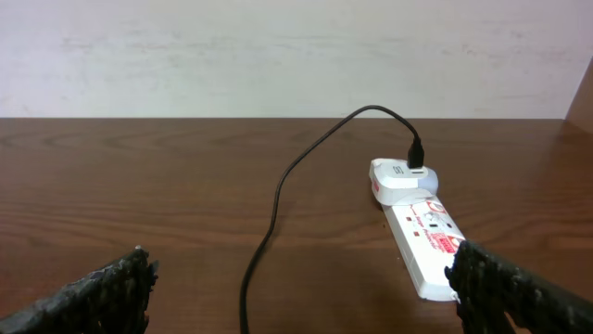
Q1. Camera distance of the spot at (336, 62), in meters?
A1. ~0.560 meters

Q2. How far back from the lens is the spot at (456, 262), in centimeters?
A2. ~9.0 centimeters

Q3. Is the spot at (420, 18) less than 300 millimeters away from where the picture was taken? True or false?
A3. false

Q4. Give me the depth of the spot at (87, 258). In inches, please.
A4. ~12.1 inches

